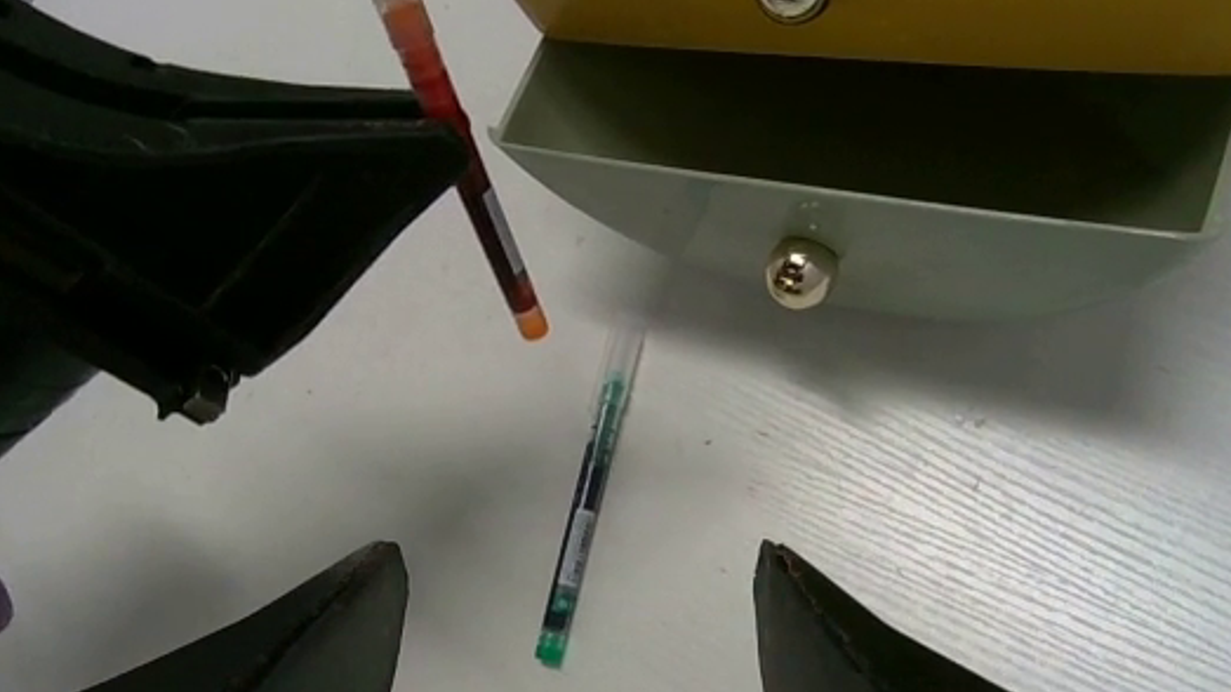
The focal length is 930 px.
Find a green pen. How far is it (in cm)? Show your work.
Pixel: (580, 507)
Opposite edges: (546, 664), (629, 330)
Size in the image = √((629 − 546)² + (664 − 330)²) = 344 px
Physical size ≈ 13.8 cm
Depth = focal length × physical size ÷ size in the image = 930 × 13.8 ÷ 344 = 37.3 cm
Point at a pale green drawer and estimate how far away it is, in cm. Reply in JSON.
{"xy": [994, 260], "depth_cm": 25.5}
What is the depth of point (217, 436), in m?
0.463
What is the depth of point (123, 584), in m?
0.457
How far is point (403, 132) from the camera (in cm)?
22.9
